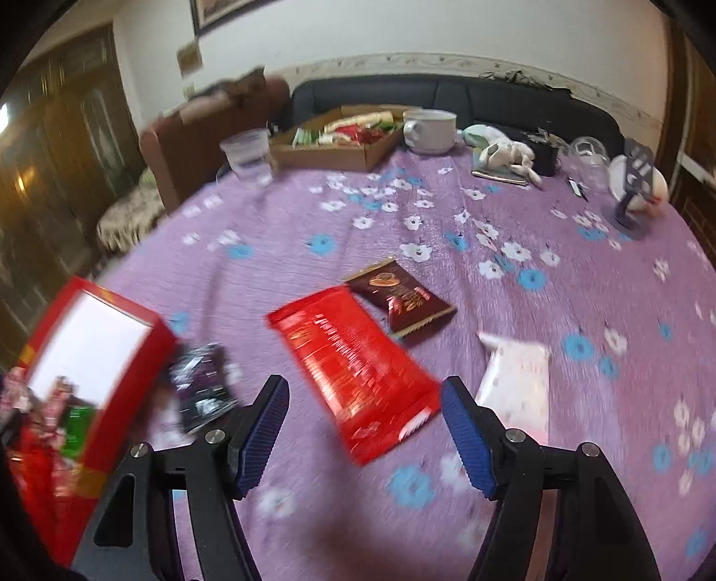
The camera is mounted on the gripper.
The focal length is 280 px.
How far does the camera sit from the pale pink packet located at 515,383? 12.7 cm
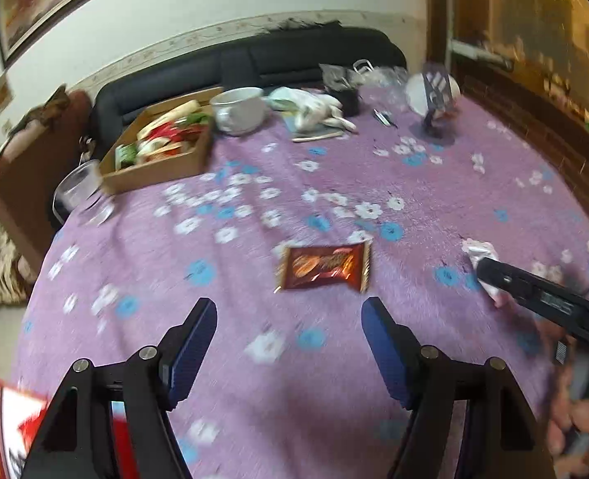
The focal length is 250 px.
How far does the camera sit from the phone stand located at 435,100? 31.1 cm
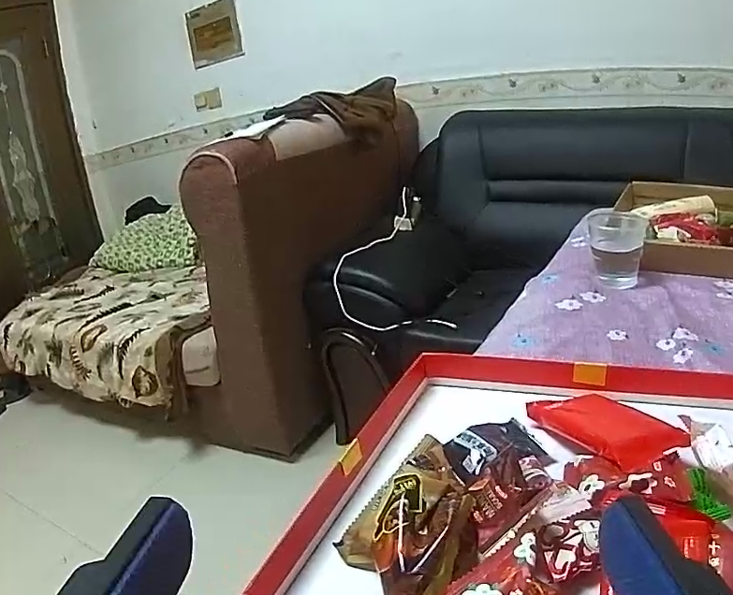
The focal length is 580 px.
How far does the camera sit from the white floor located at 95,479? 167.0 cm
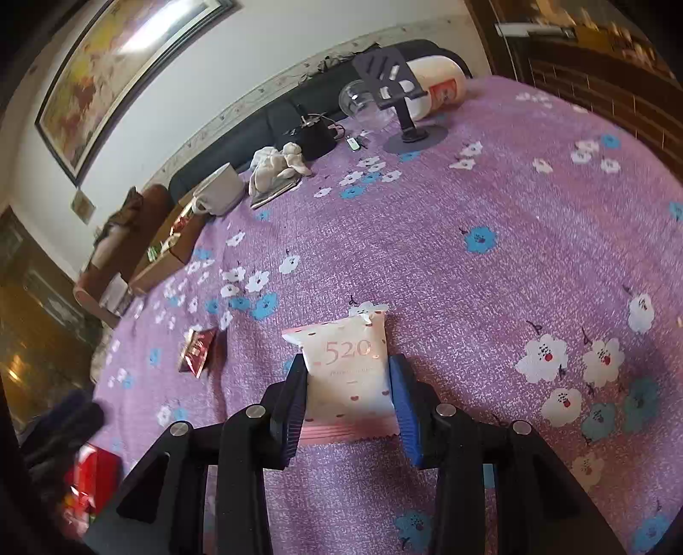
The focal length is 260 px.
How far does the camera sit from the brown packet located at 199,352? 19.7 cm
